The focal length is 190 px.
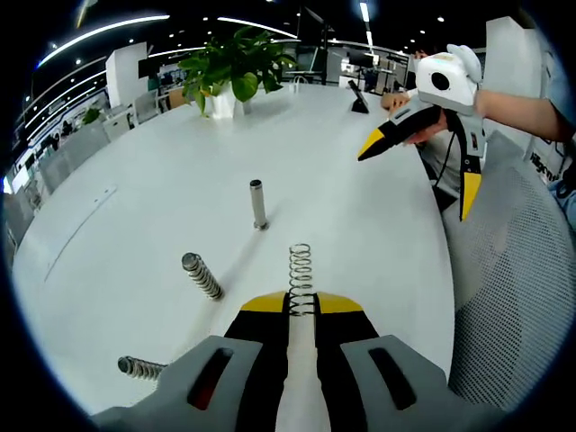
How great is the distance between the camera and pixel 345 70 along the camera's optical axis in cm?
437.4

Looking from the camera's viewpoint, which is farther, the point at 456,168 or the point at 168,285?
the point at 456,168

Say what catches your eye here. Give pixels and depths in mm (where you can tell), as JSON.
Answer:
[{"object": "held spring", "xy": [299, 266]}, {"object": "bare pin", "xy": [258, 203], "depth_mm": 184}]

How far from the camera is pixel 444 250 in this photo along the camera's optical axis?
184 mm

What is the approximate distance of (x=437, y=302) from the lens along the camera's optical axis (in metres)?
0.137

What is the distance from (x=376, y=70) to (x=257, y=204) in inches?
237.09

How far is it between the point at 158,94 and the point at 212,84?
2.864 meters

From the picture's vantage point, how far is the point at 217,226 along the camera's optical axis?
21.0cm

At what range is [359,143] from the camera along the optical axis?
400mm

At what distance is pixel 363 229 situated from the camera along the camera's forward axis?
213 millimetres

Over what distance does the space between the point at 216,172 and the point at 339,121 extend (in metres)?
0.411

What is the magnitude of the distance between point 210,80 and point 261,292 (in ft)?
1.802

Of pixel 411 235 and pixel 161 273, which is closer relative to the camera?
pixel 161 273

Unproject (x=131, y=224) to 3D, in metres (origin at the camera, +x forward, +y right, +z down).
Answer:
(0.201, -0.240, 0.021)

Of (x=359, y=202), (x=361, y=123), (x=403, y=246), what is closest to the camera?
(x=403, y=246)

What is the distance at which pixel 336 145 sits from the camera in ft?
1.259

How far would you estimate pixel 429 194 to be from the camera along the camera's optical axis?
0.882 feet

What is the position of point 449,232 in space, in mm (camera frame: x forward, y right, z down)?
(207, 220, 32)
